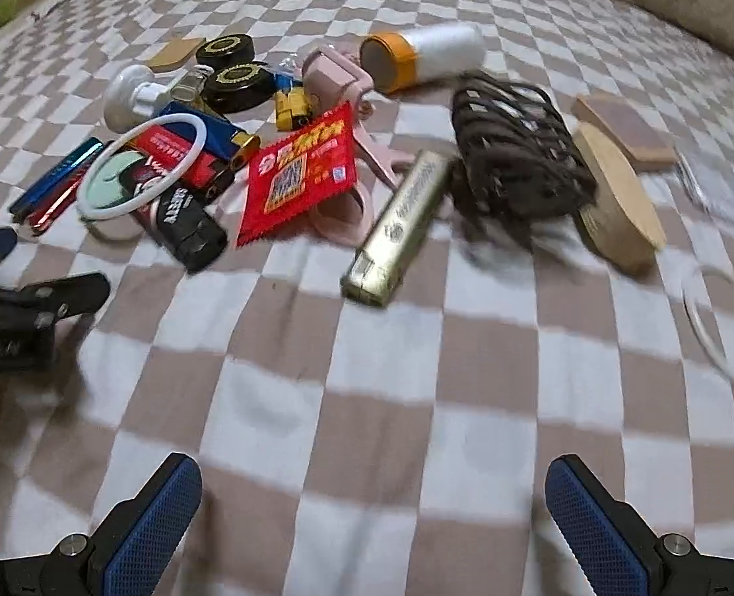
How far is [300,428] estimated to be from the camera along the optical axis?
13.2 cm

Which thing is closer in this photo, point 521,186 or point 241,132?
point 521,186

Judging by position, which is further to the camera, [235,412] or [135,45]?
[135,45]

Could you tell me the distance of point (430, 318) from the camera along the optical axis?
6.17 inches

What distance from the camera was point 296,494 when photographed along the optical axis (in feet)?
0.39

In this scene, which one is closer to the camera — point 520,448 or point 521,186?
point 520,448

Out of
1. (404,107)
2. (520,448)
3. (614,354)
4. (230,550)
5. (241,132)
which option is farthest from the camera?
(404,107)

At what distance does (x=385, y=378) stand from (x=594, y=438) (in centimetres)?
8.3

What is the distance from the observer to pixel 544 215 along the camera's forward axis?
16.5 centimetres

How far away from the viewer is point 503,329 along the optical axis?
0.508 ft

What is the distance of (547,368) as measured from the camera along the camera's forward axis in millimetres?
146

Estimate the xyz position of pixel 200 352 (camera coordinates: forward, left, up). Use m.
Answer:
(0.147, 0.064, -0.020)

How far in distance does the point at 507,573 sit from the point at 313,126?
0.21 meters

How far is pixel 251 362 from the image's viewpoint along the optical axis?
145mm

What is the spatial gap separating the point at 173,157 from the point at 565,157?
19.2cm

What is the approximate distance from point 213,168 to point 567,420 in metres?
0.20

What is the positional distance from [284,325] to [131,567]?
10.5 cm

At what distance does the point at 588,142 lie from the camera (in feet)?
0.60

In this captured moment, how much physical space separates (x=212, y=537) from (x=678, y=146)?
0.40 m

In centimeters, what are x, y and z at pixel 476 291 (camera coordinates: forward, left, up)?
(16.5, -4.5, 0.3)

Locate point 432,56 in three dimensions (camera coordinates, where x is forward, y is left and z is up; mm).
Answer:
(231, -41, 159)

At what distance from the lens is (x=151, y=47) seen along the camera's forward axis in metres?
0.33

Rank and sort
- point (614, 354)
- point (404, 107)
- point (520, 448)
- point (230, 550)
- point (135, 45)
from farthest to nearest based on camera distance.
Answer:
point (135, 45), point (404, 107), point (614, 354), point (520, 448), point (230, 550)
